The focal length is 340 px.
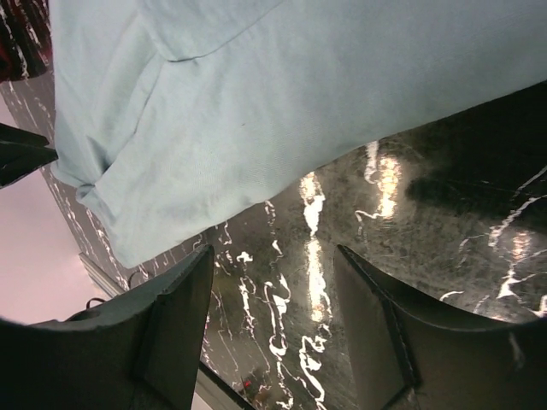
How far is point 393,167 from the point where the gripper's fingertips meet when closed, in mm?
67

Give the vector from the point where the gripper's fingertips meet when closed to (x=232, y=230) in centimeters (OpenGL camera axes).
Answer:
(-3.4, 0.2, -12.5)

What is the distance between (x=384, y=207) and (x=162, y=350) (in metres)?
0.121

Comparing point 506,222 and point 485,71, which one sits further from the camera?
point 506,222

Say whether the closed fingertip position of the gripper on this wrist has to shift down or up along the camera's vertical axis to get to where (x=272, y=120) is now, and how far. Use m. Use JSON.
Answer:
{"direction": "up", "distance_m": 0.064}

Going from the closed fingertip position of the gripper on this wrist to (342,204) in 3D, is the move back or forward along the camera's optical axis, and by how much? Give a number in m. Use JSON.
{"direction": "forward", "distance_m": 0.033}

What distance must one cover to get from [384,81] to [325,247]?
113 millimetres

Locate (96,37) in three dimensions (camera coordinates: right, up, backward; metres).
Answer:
(-0.148, 0.141, -0.271)

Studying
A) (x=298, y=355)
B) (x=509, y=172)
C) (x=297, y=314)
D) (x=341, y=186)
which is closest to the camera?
(x=509, y=172)

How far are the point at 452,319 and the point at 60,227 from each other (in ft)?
3.047

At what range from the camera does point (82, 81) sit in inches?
12.53

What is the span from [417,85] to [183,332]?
0.363 feet

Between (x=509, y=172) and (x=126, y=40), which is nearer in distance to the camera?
(x=509, y=172)

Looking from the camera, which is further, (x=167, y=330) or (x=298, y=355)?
(x=298, y=355)

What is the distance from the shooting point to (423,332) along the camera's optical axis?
61 millimetres

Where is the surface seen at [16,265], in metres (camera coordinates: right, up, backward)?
(-0.601, -0.131, -0.763)

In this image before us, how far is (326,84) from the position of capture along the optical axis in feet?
0.452

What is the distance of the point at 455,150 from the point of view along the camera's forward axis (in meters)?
0.130

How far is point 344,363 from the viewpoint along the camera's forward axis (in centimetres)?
25.4

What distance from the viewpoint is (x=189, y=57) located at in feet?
0.632

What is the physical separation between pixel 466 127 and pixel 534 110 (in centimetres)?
2.1

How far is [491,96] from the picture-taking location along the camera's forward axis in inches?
4.25

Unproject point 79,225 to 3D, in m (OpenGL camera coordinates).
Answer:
(-0.411, -0.034, -0.689)

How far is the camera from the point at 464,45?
0.100m

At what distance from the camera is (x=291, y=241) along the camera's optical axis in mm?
228

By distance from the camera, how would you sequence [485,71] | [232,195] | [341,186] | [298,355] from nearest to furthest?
[485,71]
[341,186]
[232,195]
[298,355]

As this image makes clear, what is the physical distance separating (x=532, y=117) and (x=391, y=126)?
0.147ft
